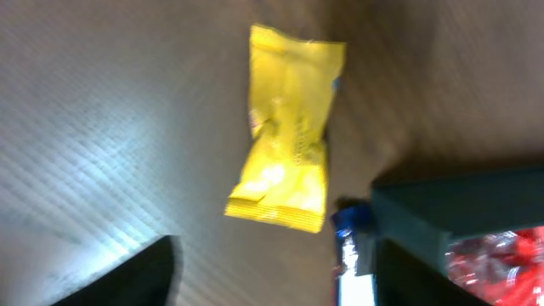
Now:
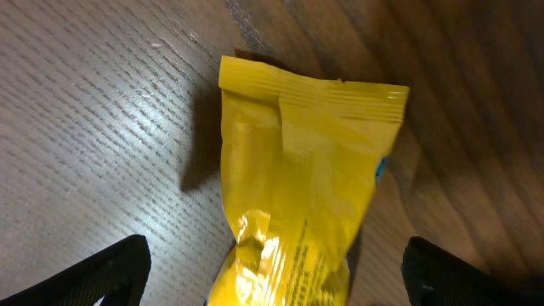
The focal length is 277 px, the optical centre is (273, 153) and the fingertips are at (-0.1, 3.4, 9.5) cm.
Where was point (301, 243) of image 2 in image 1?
[297, 114]
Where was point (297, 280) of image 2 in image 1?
[297, 138]
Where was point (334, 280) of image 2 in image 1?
[318, 145]
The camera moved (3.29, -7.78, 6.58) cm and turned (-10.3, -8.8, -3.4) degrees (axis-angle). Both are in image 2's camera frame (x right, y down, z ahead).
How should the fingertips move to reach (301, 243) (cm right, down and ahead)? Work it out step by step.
In image 1: (297, 114)
Lens distortion: small
Without the rotation = (297, 114) rotated by (10.3, 8.8, 3.4) degrees = (347, 62)
Shift in y = 62 - 243 = -181 px
Pixels from centre = 62 - 153 = -91 px
Depth = (focal length · move down - pixels from centre · move ahead) / shift = (277 · (-7.78) - (-91) · 6.58) / (-181) = (-2155.06 - (-598.78)) / (-181) = -1556.28 / (-181) = 8.6 cm
Right of the camera = (x - centre x) · depth / focal length = (301 - 273) · 8.6 / 277 = 0.9 cm
Down from the camera = (y - centre y) · depth / focal length = (243 - 153) · 8.6 / 277 = 2.8 cm
From the fingertips = (right, down, depth) - fingertips = (0.9, 2.8, 8.6) - (-0.1, 3.4, 9.5) = (1.0, -0.6, -0.9) cm
Would the fingertips close on that exact spot? yes
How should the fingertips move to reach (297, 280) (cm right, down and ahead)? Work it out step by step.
In image 1: (297, 138)
Lens distortion: small
Without the rotation = (297, 138) rotated by (10.3, 8.8, 3.4) degrees = (345, 89)
Shift in y = 89 - 280 = -191 px
Pixels from centre = 89 - 153 = -64 px
Depth = (focal length · move down - pixels from centre · move ahead) / shift = (277 · (-7.78) - (-64) · 6.58) / (-191) = (-2155.06 - (-421.12)) / (-191) = -1733.94 / (-191) = 9.1 cm
Right of the camera = (x - centre x) · depth / focal length = (297 - 273) · 9.1 / 277 = 0.8 cm
Down from the camera = (y - centre y) · depth / focal length = (280 - 153) · 9.1 / 277 = 4.2 cm
From the fingertips = (right, down, depth) - fingertips = (0.8, 4.2, 9.1) - (-0.1, 3.4, 9.5) = (0.9, 0.8, -0.4) cm
Would the fingertips close on that exact spot? yes
